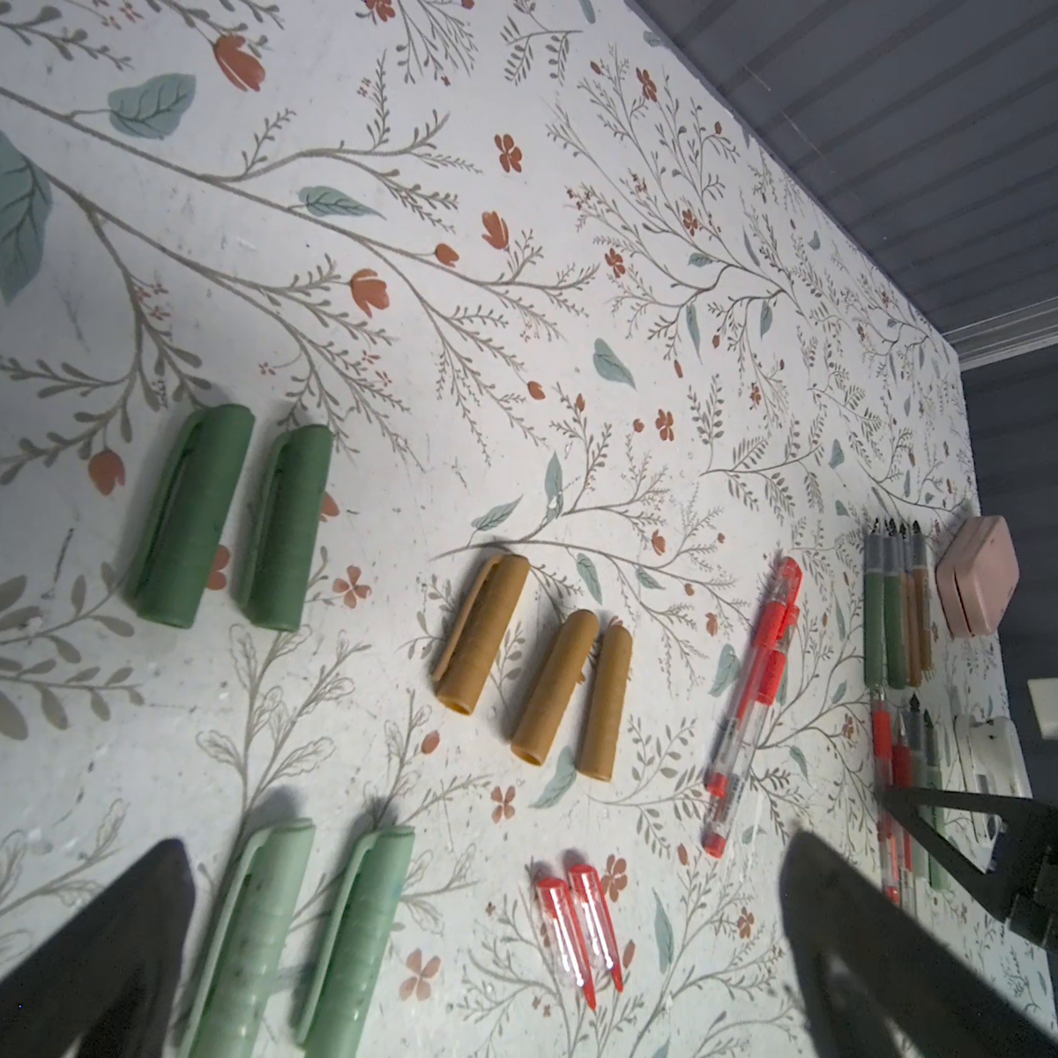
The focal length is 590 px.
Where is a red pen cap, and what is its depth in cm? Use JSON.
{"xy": [584, 879], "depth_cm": 22.3}
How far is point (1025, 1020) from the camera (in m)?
0.06
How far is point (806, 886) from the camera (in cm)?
8.7
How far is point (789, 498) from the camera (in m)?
0.38
